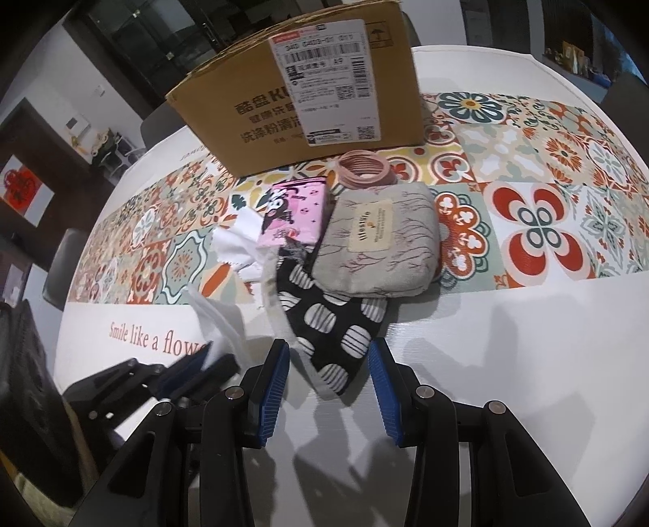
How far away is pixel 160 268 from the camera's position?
274 mm

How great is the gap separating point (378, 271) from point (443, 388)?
0.267 ft

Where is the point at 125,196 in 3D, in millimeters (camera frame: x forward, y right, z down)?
(523, -596, -243)

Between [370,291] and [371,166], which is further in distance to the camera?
[371,166]

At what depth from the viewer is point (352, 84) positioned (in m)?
0.157

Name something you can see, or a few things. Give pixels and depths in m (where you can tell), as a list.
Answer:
- patterned tile mat (548,183)
- pink tissue pack (292,215): 0.183 m
- grey fabric pouch (385,243): 0.145 m
- round white table (507,345): 0.123 m

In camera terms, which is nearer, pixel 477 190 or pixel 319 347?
pixel 319 347

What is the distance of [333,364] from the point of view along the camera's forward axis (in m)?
0.129

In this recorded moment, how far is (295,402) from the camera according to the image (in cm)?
15.4

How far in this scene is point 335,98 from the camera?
0.173 metres

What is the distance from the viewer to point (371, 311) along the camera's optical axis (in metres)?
0.138

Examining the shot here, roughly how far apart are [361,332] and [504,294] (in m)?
0.100

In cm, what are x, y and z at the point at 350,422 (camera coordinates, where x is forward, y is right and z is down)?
(13.8, 1.4, 9.0)

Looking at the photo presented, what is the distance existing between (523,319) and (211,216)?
0.324 meters

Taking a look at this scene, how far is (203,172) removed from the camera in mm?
341

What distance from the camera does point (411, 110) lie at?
0.174 meters

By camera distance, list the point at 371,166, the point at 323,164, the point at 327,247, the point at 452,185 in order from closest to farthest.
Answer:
the point at 327,247 < the point at 452,185 < the point at 371,166 < the point at 323,164

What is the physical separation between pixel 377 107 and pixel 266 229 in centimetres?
14.3
